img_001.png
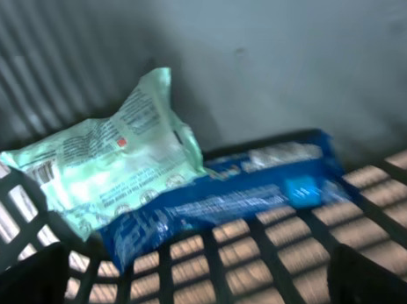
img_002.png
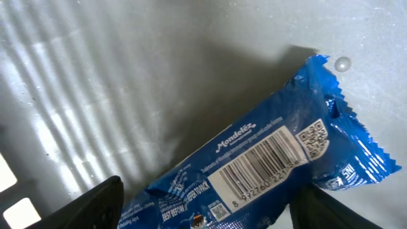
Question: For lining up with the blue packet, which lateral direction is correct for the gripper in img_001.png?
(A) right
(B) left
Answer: A

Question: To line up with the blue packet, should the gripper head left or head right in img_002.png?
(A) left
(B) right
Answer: B

